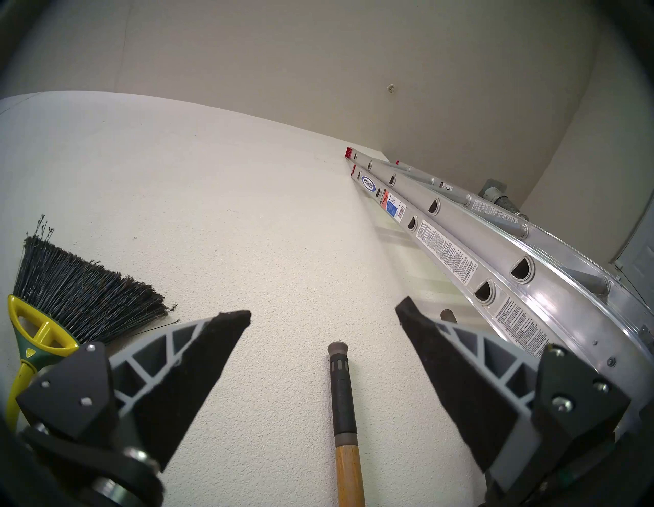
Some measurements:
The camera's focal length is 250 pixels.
The black grip located at x=342, y=397 — depth? Use cm. A rough figure will do.
39 centimetres.

the spot at x=270, y=416 further than 20 centimetres from cam
(Y/N)
Y.

Do you think the spot at x=266, y=471 or the spot at x=226, y=21 is closer to the camera?
The spot at x=266, y=471.

